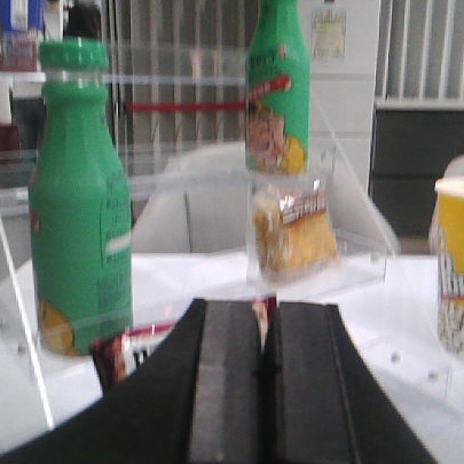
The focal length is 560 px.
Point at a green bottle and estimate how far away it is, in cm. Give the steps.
Location: (79, 188)
Edges: (77, 39), (81, 353)
Size in the image = √((81 − 77)² + (353 − 39)²) = 314 px
Actual size ≈ 20.3 cm
Depth = focal length × actual size / size in the image = 560 × 20.3 / 314 = 36.2 cm
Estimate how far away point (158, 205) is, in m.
1.000
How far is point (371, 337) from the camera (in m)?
0.658
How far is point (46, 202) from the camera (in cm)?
35.9
